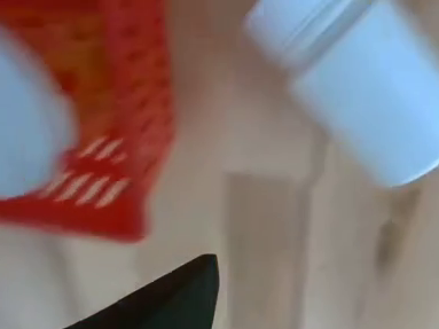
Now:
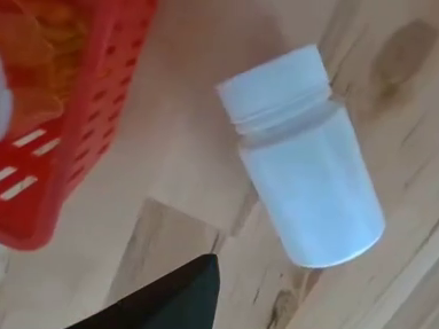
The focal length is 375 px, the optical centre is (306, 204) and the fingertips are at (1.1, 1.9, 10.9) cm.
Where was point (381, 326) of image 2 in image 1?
out of view
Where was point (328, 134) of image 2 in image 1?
[372, 27]
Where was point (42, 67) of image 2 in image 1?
[76, 69]
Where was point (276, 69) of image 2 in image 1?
out of view
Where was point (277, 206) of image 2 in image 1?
[342, 131]
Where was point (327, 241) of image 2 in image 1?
[408, 149]
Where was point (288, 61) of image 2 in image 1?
out of view
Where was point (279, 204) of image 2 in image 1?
[342, 127]
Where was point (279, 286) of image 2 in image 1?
[379, 219]
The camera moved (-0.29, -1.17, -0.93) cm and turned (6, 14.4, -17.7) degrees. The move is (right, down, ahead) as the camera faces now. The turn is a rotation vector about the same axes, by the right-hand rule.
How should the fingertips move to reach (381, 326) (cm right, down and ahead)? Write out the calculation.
In image 1: out of view, so can't triangulate
Estimated depth ~ 19.4 cm
Right of the camera = (x - centre x) * depth / focal length = (381 - 306) * 19.4 / 375 = 3.9 cm
Down from the camera = (y - centre y) * depth / focal length = (326 - 204) * 19.4 / 375 = 6.3 cm
Offset = (right, down, depth) - fingertips = (3.9, 6.3, 19.4) - (1.1, 1.9, 10.9) = (2.8, 4.4, 8.5) cm
Would closing now pinch that exact spot? no
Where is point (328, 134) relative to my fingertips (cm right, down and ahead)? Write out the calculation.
In image 1: (372, 27)
Lens distortion: small
Corrected for the turn = (372, 27) rotated by (-6, -14.4, 17.7) degrees = (319, 89)
Parallax in y = 89 - 134 = -45 px
Pixels from centre = 89 - 204 = -115 px
Depth = (focal length * move down - pixels from centre * move ahead) / parallax = (375 * (-1.17) - (-115) * (-0.93)) / (-45) = (-438.75 - 106.95) / (-45) = -545.7 / (-45) = 12.1 cm
Right of the camera = (x - centre x) * depth / focal length = (328 - 306) * 12.1 / 375 = 0.7 cm
Down from the camera = (y - centre y) * depth / focal length = (134 - 204) * 12.1 / 375 = -2.3 cm
Offset = (right, down, depth) - fingertips = (0.7, -2.3, 12.1) - (1.1, 1.9, 10.9) = (-0.4, -4.2, 1.2) cm
Would closing now pinch that exact spot? no
